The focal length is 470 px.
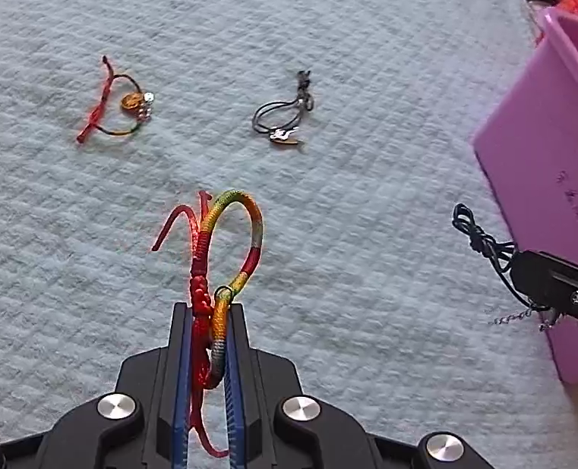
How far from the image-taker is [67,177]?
0.328 metres

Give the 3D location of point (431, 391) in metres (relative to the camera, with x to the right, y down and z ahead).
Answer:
(0.121, 0.129, 0.358)

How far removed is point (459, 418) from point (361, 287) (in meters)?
0.145

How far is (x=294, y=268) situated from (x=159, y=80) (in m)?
0.211

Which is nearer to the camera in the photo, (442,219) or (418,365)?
(418,365)

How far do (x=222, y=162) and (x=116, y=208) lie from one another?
0.319ft

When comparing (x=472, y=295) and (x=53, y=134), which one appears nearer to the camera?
(x=53, y=134)

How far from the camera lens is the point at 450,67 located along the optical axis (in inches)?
22.31

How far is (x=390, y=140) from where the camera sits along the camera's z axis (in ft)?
1.524

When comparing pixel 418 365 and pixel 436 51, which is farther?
pixel 436 51

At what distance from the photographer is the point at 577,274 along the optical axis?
16.3 cm

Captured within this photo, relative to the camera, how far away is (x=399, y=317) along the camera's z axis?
372mm

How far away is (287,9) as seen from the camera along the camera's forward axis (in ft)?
1.656

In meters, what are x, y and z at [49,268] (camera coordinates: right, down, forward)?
(-0.167, 0.026, 0.297)

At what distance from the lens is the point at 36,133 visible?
1.096ft

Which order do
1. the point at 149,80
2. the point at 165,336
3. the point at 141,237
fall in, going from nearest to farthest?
the point at 165,336
the point at 141,237
the point at 149,80

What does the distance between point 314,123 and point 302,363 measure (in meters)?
0.225

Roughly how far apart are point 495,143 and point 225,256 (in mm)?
324

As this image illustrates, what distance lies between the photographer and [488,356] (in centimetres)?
39.1

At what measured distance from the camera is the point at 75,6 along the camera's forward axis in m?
0.403

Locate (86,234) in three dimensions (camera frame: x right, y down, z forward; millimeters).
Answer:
(-146, 2, 317)

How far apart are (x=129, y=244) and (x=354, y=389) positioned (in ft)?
0.655

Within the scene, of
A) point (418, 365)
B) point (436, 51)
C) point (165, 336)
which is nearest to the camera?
point (165, 336)
